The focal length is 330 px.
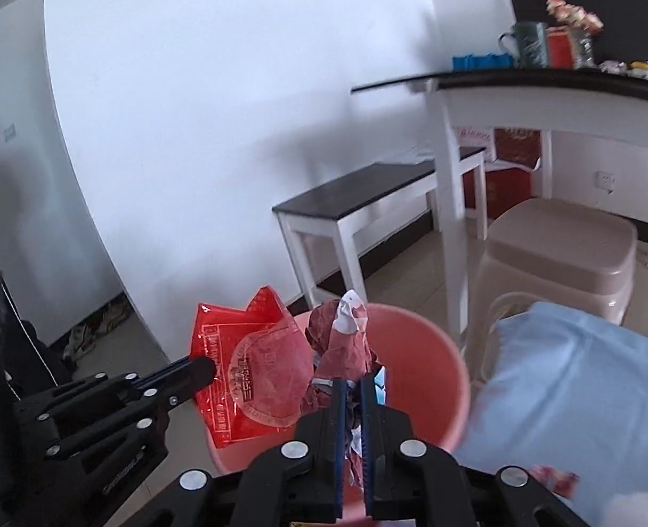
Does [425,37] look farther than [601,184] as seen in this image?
Yes

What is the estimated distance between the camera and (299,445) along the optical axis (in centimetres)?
7.6

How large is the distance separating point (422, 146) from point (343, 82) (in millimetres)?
537

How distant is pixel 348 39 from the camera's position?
1087 mm

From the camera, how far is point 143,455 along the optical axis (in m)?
0.10

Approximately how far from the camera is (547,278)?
424mm

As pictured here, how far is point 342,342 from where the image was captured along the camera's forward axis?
131 millimetres

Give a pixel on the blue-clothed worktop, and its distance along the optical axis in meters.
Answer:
(588, 376), 0.209 meters

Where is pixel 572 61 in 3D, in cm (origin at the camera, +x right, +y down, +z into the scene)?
(85.4, -77.2, 75.8)

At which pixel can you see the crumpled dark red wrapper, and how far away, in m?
(344, 343), 0.131 m

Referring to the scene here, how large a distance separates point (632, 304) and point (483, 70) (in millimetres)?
1172

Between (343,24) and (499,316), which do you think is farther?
(343,24)

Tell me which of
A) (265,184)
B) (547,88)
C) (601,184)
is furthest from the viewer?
(601,184)

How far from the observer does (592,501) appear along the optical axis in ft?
0.40

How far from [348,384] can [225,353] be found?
0.11 m

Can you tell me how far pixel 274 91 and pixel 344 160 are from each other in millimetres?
393

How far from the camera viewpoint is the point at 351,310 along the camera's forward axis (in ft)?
0.45

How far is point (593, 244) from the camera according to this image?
0.41 meters

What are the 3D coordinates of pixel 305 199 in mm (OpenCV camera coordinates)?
(-63, -210, 1060)
